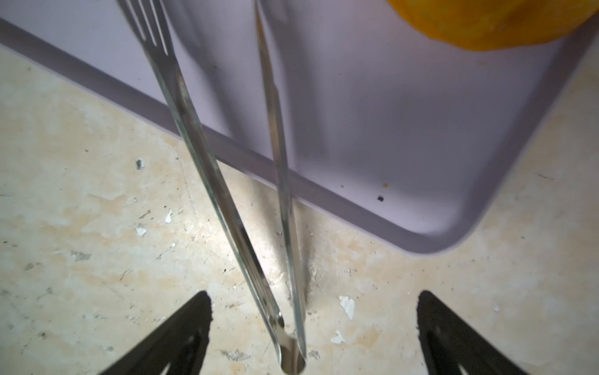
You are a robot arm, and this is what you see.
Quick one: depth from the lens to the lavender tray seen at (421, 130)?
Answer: roughly 13.4 cm
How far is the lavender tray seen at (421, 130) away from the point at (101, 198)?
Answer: roughly 22.4 cm
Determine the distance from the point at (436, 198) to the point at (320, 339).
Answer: roughly 13.5 cm
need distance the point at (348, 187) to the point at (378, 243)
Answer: roughly 4.5 cm
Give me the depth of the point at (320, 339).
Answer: roughly 16.9 cm
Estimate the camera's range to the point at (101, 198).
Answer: roughly 14.8 cm
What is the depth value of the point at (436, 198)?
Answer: roughly 14.3 cm
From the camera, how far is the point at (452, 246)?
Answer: roughly 13.6 cm
